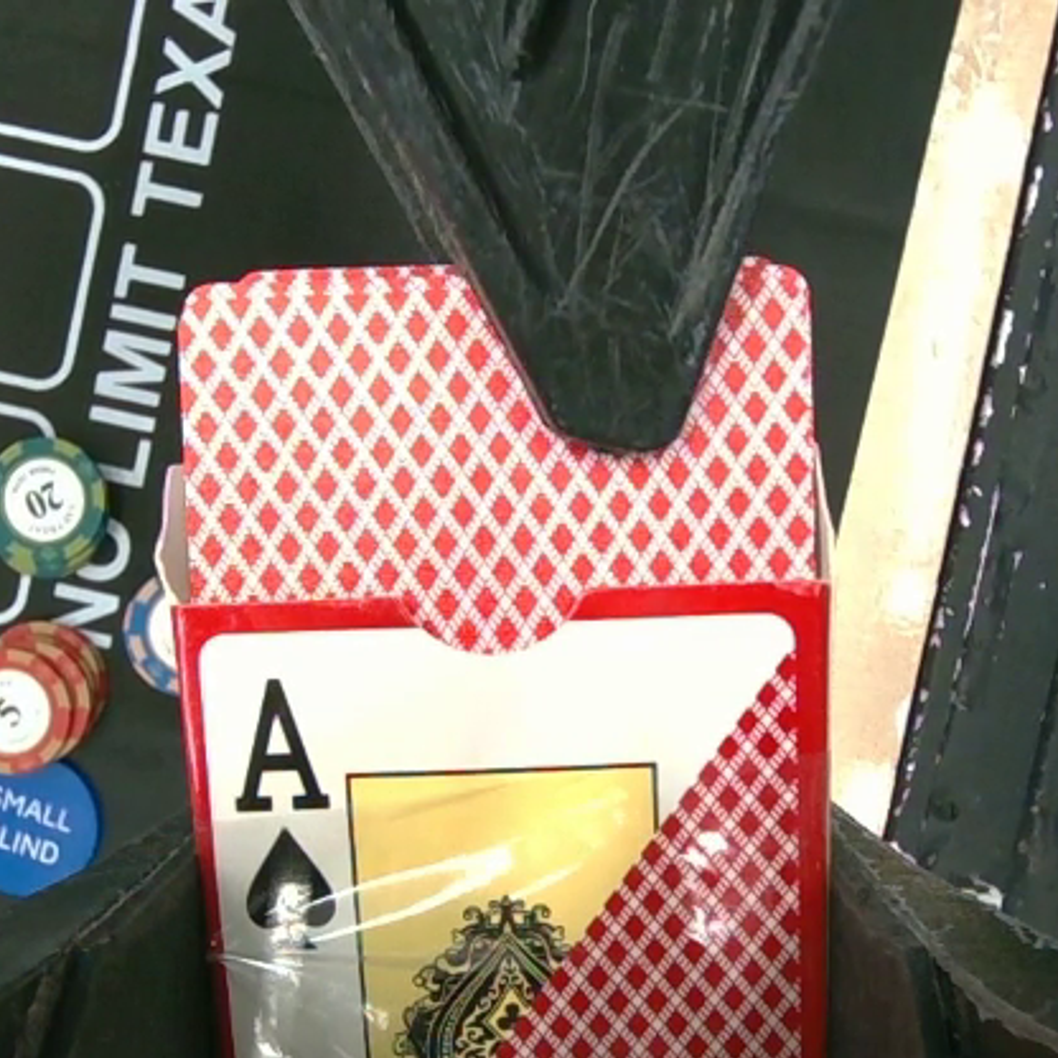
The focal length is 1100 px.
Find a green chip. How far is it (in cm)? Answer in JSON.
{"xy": [47, 494], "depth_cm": 34.3}
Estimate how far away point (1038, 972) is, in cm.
8.5
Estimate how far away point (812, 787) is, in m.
0.107
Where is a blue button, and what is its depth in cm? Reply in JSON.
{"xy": [24, 815], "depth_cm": 35.7}
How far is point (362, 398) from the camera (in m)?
0.108
